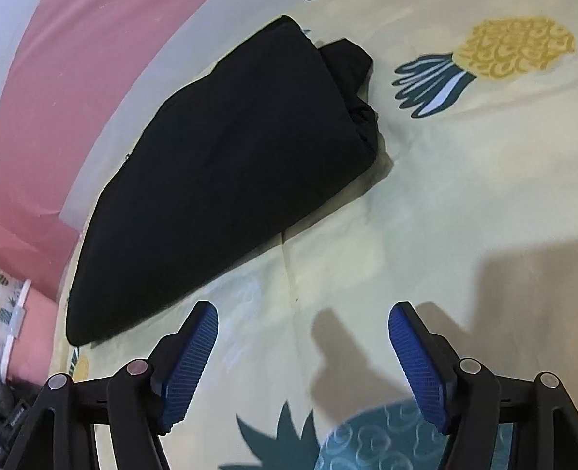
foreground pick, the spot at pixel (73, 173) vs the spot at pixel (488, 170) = spot at pixel (488, 170)
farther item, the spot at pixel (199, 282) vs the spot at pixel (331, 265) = spot at pixel (199, 282)
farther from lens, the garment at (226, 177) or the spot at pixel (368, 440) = garment at (226, 177)
